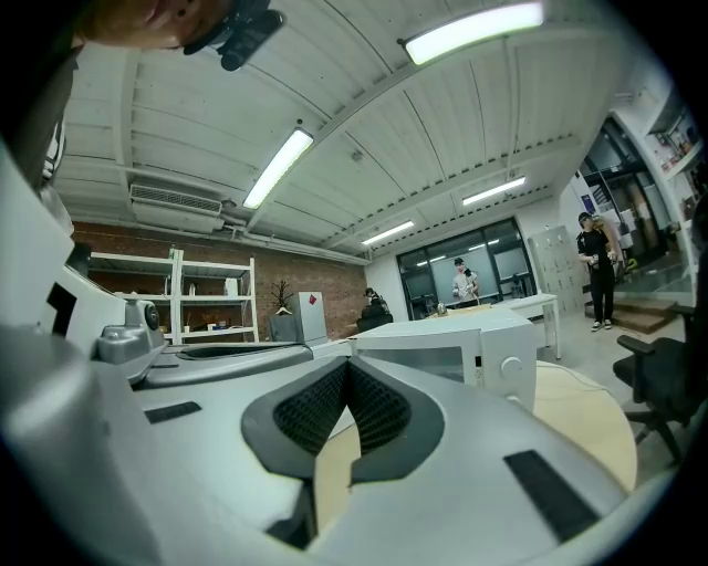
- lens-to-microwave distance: 0.28 meters
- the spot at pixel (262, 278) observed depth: 2.91 meters
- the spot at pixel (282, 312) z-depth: 2.55 meters
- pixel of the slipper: Not found
